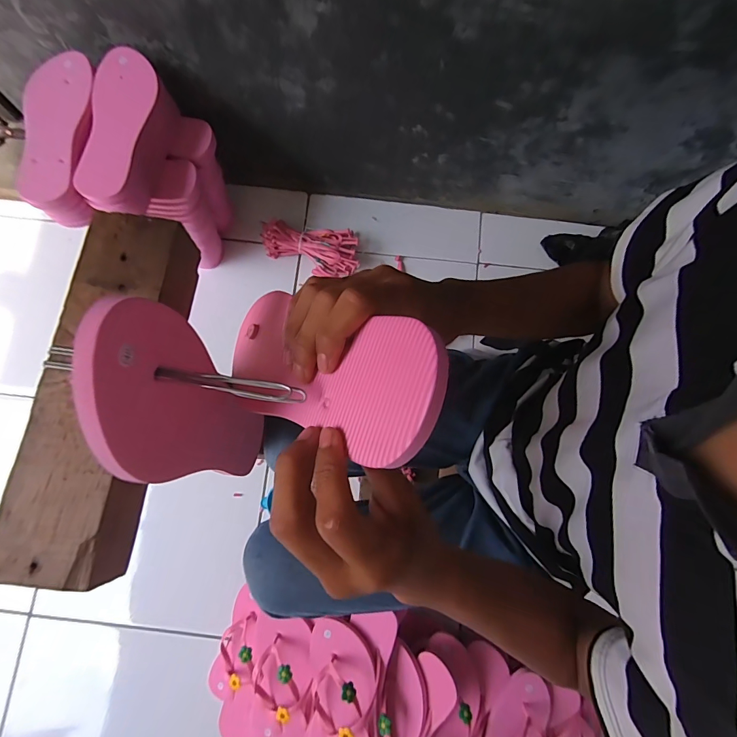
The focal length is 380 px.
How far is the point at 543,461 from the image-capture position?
349 millimetres

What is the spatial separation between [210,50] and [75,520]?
0.69m

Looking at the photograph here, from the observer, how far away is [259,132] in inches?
27.81

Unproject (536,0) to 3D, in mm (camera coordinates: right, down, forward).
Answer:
(204, -447, 457)

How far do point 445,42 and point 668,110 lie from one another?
1.135 ft

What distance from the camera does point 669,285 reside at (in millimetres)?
250

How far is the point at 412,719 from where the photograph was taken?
55.0 cm

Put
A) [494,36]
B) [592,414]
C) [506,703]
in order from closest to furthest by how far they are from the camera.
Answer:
[592,414] < [494,36] < [506,703]

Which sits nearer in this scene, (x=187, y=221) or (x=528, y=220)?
(x=187, y=221)

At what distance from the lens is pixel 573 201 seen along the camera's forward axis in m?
0.77

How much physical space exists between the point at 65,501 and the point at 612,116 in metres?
0.80

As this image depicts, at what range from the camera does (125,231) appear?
23.6 cm

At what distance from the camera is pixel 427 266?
32.76 inches

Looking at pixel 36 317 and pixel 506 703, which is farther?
pixel 36 317

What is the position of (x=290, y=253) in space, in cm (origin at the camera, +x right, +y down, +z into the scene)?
(-16.9, -24.9, 81.4)

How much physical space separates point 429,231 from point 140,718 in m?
1.28

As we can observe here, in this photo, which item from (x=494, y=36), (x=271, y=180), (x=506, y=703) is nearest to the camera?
(x=494, y=36)

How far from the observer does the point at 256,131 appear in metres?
0.70

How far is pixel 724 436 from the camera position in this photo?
0.18 m

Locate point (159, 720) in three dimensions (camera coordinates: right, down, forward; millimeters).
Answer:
(-482, 809, 873)

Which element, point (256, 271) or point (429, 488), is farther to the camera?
point (256, 271)

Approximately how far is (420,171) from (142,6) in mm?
491

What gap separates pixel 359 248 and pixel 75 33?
558 mm
